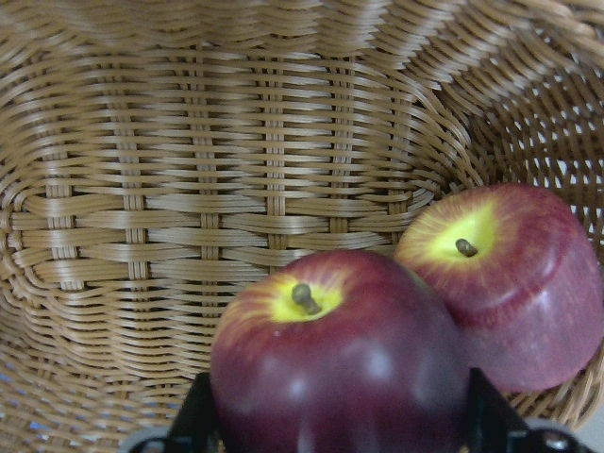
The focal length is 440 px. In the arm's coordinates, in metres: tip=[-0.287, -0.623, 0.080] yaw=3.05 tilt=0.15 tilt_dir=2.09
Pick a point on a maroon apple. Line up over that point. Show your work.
Maroon apple: at (339, 369)
Spot straight below the gripper: (317, 314)
Error right in the picture ≈ -0.005 m, ignoring height (the point only appears right of the landing spot because of the viewpoint)
Error up in the picture ≈ 0.033 m, ignoring height (the point only appears below the landing spot because of the viewpoint)
Picture right, in the arm's axes = (cos(yaw), sin(yaw)) = (cos(3.05), sin(3.05)) = (-0.996, 0.091)
Picture up, in the arm's axes = (-sin(yaw), cos(yaw)) = (-0.091, -0.996)
Move = error right × picture right + error up × picture up = -0.005 × (-0.996, 0.091) + 0.033 × (-0.091, -0.996) = (0.002, -0.033) m
Goal = tip + move = (-0.287, -0.623) + (0.002, -0.033) = (-0.285, -0.656) m
Distance to move = √(0.002² + (-0.033)²) = 0.033 m
Lined up to begin with (within 0.02 m)? 0.033 ≥ 0.02, so no
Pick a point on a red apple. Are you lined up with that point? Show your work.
Red apple: at (511, 282)
Spot straight below the gripper: (317, 314)
Error right in the picture ≈ 0.062 m
Error up in the picture ≈ 0.038 m
Picture right, in the arm's axes = (cos(yaw), sin(yaw)) = (cos(3.05), sin(3.05)) = (-0.996, 0.091)
Picture up, in the arm's axes = (-sin(yaw), cos(yaw)) = (-0.091, -0.996)
Move = error right × picture right + error up × picture up = 0.062 × (-0.996, 0.091) + 0.038 × (-0.091, -0.996) = (-0.065, -0.032) m
Goal = tip + move = (-0.287, -0.623) + (-0.065, -0.032) = (-0.352, -0.655) m
Distance to move = √((-0.065)² + (-0.032)²) = 0.072 m
Lined up (within 0.02 m)? 0.072 ≥ 0.02, so no
